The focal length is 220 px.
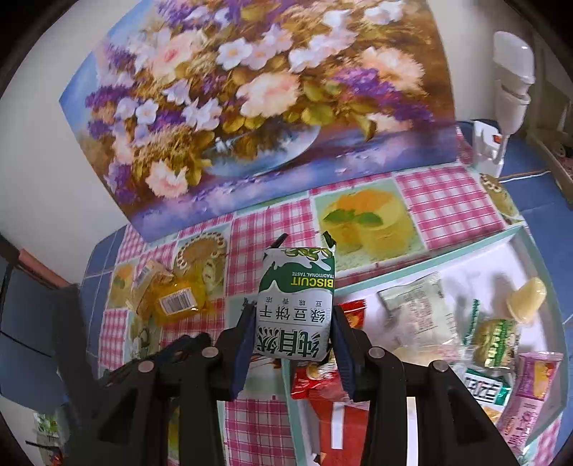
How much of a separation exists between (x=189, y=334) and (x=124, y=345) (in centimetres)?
18.6

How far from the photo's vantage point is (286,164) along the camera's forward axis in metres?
0.276

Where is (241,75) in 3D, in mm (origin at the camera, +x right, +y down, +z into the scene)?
(-57, -207, 191)

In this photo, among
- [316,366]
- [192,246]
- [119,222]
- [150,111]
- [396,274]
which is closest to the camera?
[316,366]

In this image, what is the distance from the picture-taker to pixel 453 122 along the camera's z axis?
0.648ft

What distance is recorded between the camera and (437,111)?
193 mm

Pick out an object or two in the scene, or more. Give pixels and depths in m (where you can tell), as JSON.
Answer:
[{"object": "snack tray", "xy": [430, 256]}, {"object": "biscuit packet", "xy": [295, 305], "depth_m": 0.110}]

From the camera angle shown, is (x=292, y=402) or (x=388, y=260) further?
(x=388, y=260)

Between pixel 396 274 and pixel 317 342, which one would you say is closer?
pixel 317 342

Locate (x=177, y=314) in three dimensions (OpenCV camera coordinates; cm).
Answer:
(-14.1, 7.8, 24.2)

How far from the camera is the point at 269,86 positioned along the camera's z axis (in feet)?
0.665

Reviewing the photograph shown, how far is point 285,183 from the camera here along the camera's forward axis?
296 mm

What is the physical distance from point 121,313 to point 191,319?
0.717 feet

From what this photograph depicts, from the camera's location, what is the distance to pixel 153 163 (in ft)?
0.897

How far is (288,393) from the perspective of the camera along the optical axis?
0.527ft

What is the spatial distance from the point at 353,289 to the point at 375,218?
102 millimetres

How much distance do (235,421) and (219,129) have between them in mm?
350

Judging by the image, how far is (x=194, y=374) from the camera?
0.202ft
